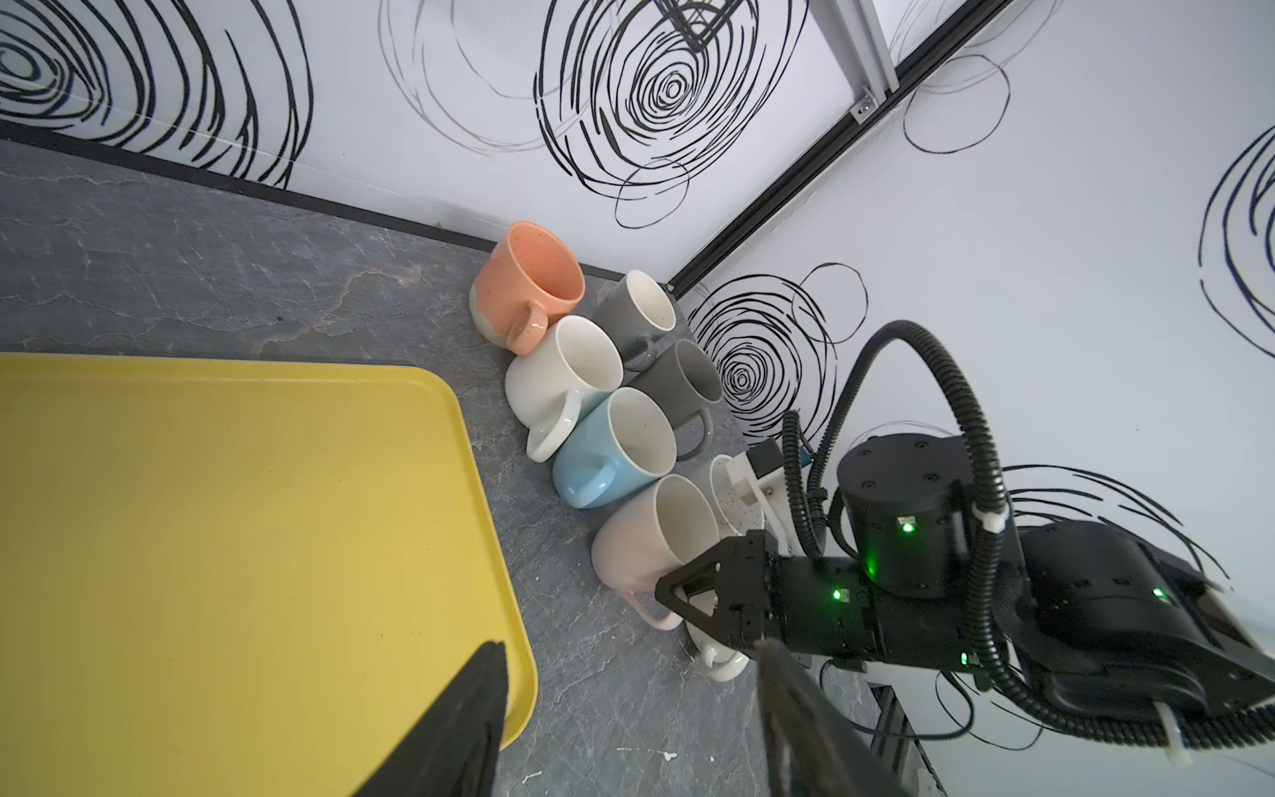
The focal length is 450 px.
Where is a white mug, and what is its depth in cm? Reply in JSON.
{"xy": [568, 374], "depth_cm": 38.8}
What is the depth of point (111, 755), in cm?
19.2
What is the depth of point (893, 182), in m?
0.659
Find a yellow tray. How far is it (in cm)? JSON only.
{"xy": [254, 579], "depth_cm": 25.0}
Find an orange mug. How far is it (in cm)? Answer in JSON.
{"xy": [528, 286], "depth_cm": 40.0}
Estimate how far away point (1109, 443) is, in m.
0.535
